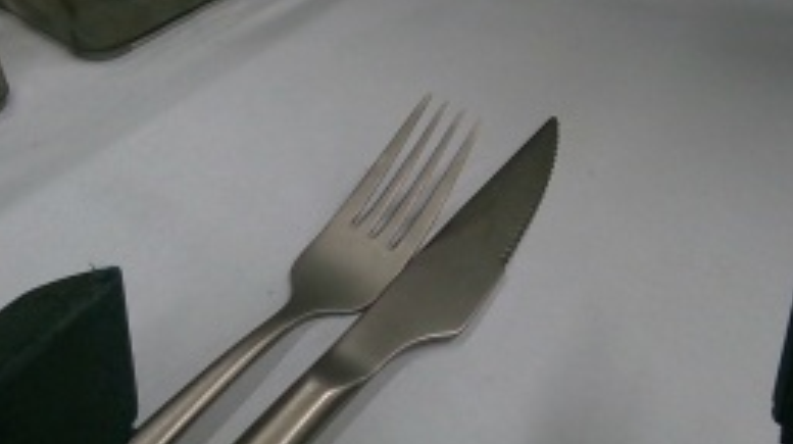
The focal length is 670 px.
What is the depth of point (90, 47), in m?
0.204
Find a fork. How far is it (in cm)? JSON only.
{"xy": [368, 240], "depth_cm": 17.2}
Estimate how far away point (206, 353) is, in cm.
14.5
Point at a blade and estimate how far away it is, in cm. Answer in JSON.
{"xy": [424, 310], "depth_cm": 15.7}
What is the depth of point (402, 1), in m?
0.256
